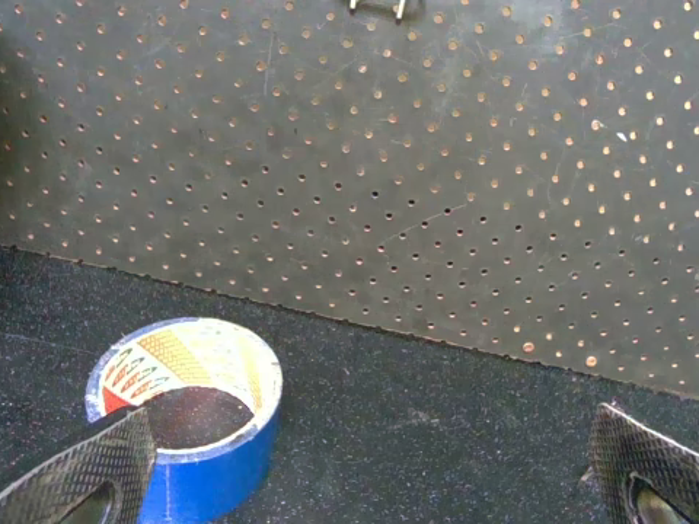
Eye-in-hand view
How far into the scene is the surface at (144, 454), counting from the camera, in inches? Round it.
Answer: 4 in
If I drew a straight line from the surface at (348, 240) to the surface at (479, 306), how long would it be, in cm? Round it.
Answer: 11 cm
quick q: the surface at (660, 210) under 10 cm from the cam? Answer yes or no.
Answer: no
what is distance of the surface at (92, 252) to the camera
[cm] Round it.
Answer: 38 cm
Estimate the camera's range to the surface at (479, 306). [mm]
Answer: 363 mm
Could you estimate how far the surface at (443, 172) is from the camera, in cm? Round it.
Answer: 32 cm
